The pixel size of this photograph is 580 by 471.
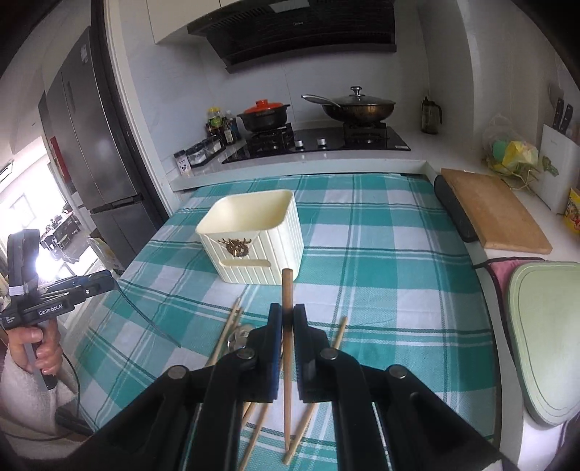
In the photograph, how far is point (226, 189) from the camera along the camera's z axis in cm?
77.9

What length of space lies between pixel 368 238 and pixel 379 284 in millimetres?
124

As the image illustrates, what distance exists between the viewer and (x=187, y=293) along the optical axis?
429 millimetres

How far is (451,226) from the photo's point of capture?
41.3cm

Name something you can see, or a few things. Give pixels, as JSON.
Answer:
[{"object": "refrigerator", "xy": [91, 145]}, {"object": "wooden cutting board", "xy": [497, 214]}]

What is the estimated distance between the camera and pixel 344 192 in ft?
1.99

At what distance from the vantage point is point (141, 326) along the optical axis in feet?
1.24

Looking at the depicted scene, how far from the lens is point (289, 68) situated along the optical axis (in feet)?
2.96

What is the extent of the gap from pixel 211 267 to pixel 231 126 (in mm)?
1008

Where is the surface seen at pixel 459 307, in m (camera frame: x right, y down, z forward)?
(0.287, 0.093, 0.276)

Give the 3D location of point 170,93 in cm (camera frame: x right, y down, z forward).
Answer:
(-56.1, -76.6, 77.5)

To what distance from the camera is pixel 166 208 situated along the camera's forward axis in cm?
90.9

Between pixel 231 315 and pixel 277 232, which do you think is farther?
pixel 231 315

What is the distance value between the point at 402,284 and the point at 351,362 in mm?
322

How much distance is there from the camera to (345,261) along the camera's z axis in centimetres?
41.1

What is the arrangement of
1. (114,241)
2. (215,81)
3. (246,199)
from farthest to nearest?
(114,241), (215,81), (246,199)

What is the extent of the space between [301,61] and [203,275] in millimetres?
1159
